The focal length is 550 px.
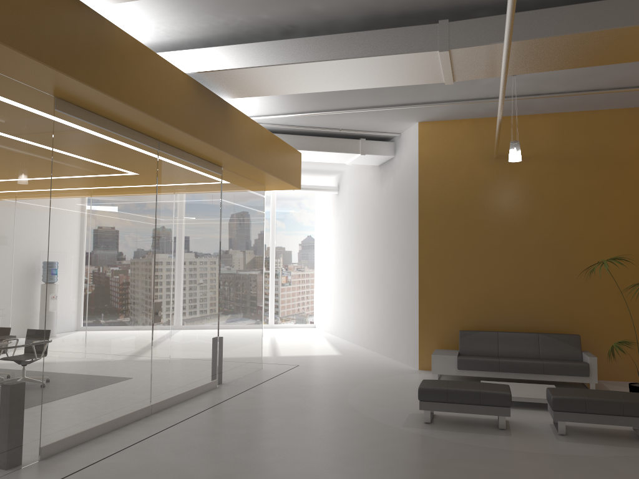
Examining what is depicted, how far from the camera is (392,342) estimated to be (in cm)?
1113

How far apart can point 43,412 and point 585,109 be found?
29.5 ft

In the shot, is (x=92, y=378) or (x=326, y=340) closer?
(x=92, y=378)

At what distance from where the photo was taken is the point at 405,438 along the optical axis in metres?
5.69

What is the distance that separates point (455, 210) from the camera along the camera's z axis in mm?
9882

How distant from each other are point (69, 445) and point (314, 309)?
1270 cm

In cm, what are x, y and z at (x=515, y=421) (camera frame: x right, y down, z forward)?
(226, 211, 641)

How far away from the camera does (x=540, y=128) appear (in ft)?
31.4

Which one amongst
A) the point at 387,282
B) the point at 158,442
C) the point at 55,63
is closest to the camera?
the point at 55,63

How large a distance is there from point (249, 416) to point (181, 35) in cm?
459

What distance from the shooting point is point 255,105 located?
30.5 ft

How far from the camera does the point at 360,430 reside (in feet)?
19.6

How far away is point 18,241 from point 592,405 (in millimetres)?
5741

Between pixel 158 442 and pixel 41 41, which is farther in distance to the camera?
pixel 158 442

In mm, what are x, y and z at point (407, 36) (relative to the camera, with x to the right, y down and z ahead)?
(936, -2152, 5864)

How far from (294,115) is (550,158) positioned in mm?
4459

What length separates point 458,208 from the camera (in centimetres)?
987

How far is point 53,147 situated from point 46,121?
0.80 feet

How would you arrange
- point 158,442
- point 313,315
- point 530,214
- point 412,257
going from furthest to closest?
point 313,315, point 412,257, point 530,214, point 158,442

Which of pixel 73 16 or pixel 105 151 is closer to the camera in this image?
pixel 73 16

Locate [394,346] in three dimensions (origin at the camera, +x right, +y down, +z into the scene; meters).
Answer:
(1.49, 2.14, 11.06)

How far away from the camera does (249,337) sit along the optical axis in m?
9.32

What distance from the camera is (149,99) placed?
5.69 metres
